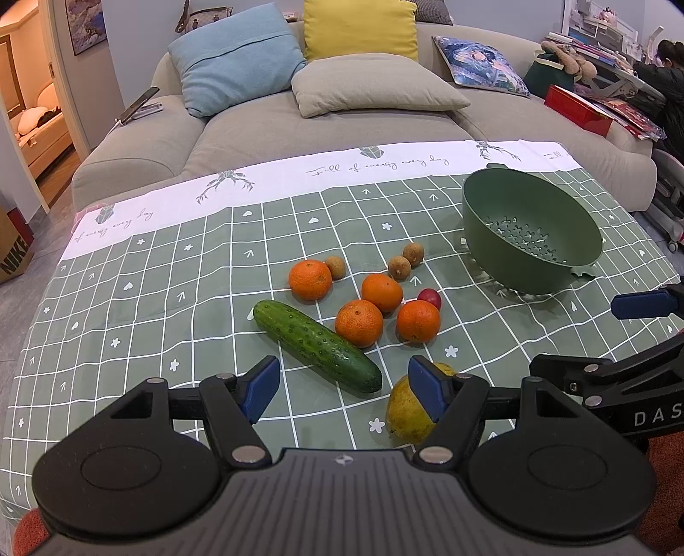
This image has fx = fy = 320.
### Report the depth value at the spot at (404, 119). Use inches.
27.7 in

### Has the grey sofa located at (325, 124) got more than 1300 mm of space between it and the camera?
no

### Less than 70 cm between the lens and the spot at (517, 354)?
yes

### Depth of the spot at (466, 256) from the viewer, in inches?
15.2 in

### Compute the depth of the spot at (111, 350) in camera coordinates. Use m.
0.306 m

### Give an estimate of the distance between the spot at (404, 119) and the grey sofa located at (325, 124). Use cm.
19.6 cm

